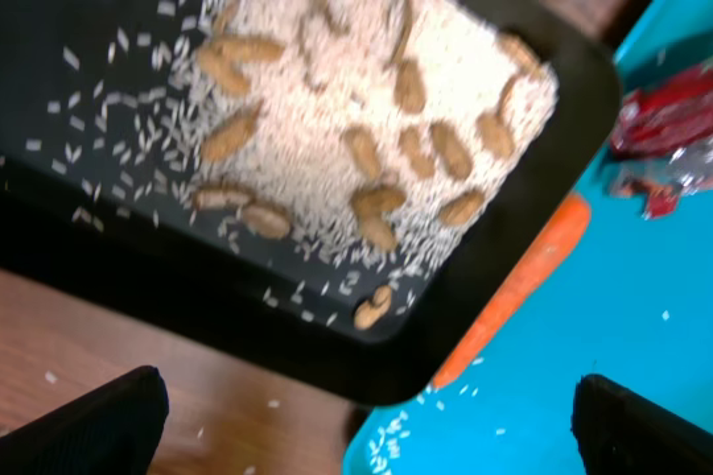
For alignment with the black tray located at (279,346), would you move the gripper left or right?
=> Left
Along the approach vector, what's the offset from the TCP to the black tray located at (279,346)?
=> 10.4 centimetres
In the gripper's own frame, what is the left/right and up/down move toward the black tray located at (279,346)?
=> 4.7 centimetres left; 7.6 centimetres down
